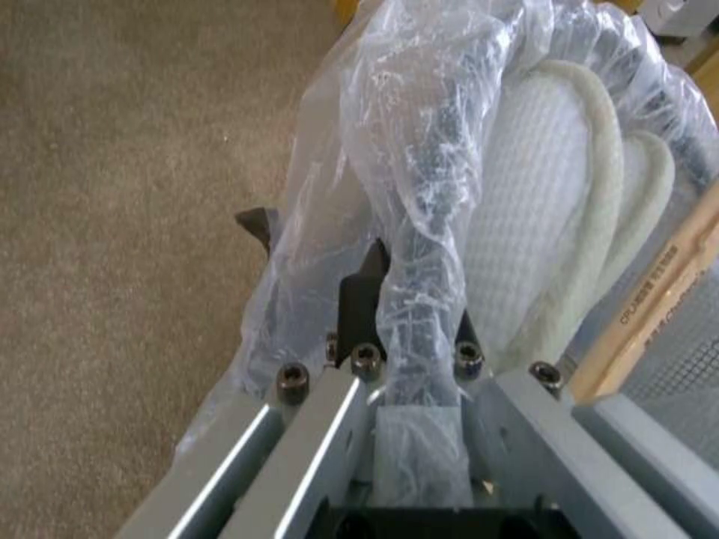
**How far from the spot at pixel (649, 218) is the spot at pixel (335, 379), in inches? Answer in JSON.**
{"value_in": 5.6}

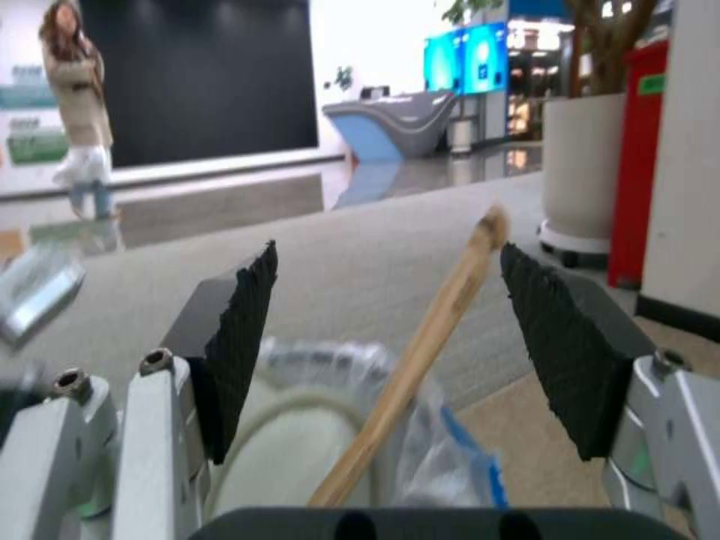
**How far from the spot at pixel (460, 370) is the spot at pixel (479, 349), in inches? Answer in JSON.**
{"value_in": 4.5}

